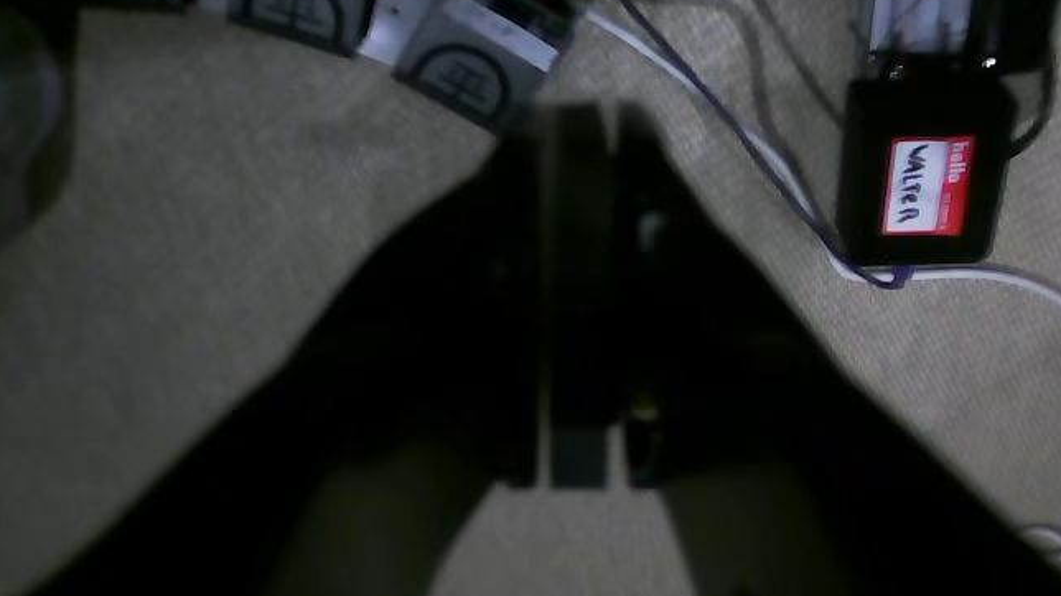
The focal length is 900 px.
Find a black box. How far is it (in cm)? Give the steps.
Position in the image: (921, 173)
Opposite edges: (915, 264), (934, 69)
Span in pixels = √((934 - 915)² + (264 - 69)²) = 196 px
Real span ≈ 13.6 cm
Distance from the camera = focal length × real span / span in pixels = 900 × 13.6 / 196 = 62.4 cm
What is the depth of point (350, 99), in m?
0.663
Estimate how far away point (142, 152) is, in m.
0.704
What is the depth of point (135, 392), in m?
0.848
